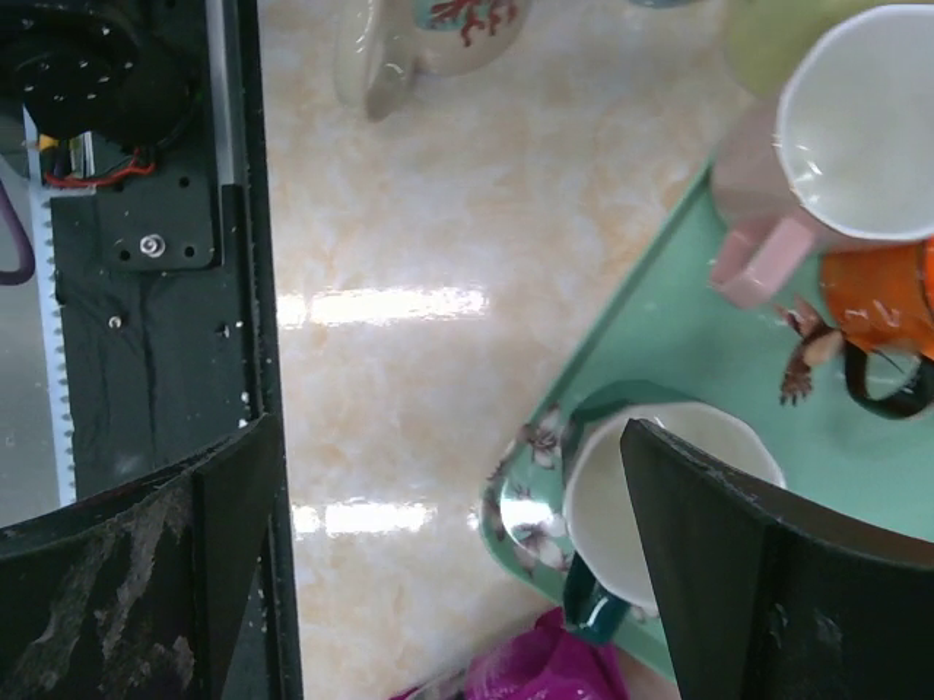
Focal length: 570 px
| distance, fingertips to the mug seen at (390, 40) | 20.6 centimetres |
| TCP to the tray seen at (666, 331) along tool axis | 13.7 centimetres |
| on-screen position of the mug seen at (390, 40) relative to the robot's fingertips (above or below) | above |
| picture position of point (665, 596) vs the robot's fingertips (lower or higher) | lower |
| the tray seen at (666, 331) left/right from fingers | 11.7 centimetres right |
